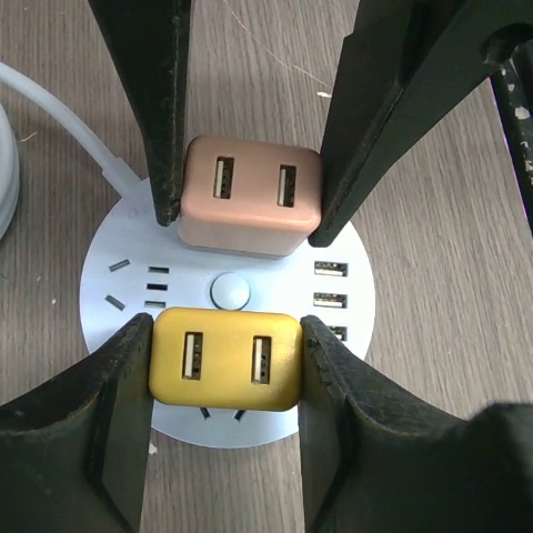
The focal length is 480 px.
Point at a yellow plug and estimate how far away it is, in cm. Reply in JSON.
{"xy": [224, 352], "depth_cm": 12.5}
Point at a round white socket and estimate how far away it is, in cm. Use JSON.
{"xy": [149, 274], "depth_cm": 17.4}
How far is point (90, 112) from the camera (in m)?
0.223
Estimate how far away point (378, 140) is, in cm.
10.8
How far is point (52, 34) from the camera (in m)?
0.233
